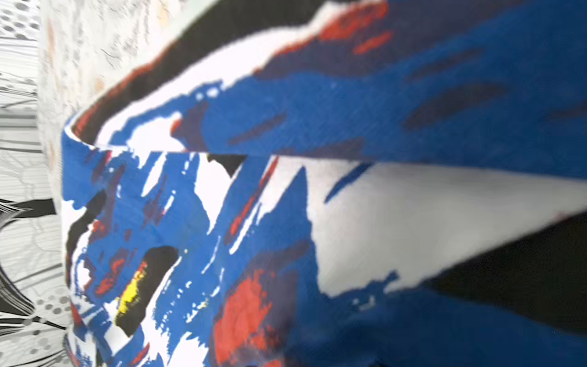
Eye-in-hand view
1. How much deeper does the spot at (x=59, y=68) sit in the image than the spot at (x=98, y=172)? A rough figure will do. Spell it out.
eight inches
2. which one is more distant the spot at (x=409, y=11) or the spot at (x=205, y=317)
the spot at (x=205, y=317)
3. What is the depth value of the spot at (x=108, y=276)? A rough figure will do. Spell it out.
ten inches
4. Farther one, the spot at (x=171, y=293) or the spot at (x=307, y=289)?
the spot at (x=171, y=293)
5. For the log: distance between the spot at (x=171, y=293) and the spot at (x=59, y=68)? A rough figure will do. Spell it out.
fifteen inches
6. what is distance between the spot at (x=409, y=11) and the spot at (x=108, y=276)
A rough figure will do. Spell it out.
eleven inches
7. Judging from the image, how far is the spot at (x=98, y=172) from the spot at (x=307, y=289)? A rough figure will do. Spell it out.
seven inches
